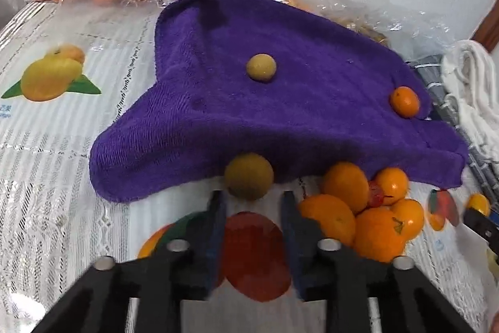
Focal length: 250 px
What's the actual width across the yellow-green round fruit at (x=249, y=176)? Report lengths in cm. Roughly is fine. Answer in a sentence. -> The breadth of the yellow-green round fruit at (x=249, y=176) is about 3 cm.
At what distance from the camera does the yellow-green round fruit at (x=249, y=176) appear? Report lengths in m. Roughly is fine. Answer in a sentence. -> The yellow-green round fruit at (x=249, y=176) lies at roughly 0.13 m from the camera.
